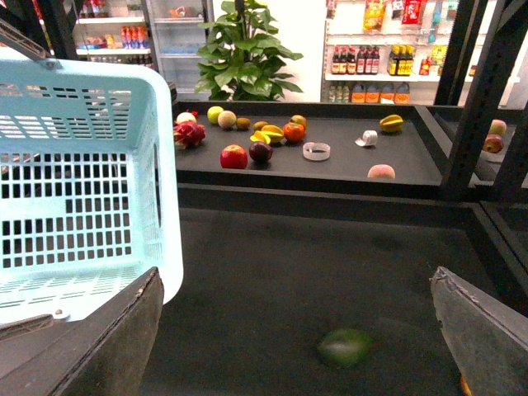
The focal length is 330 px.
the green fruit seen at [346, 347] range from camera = 51.2 cm.
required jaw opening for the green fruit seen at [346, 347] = 7.9 cm.
